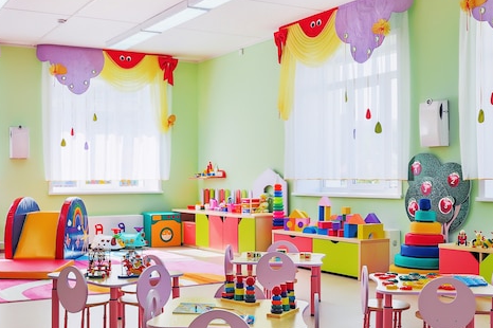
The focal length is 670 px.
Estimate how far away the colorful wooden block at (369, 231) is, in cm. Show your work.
Edge pixels: (357, 231), (385, 231)
Actual size ~ 33.2 cm
Apparent size = 385 - 357 = 28 px
Depth = focal length * actual size / apparent size = 670 * 33.2 / 28 = 794.4 cm
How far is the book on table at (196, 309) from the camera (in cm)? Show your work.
Edge pixels: (175, 308), (214, 308)
Actual size ~ 24.7 cm
Apparent size = 214 - 175 = 39 px
Depth = focal length * actual size / apparent size = 670 * 24.7 / 39 = 424.3 cm
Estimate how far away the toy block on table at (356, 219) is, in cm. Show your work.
Edge pixels: (345, 219), (365, 222)
Actual size ~ 24.0 cm
Apparent size = sqrt((365 - 345)**2 + (222 - 219)**2) = 20 px
Depth = focal length * actual size / apparent size = 670 * 24.0 / 20 = 804.0 cm
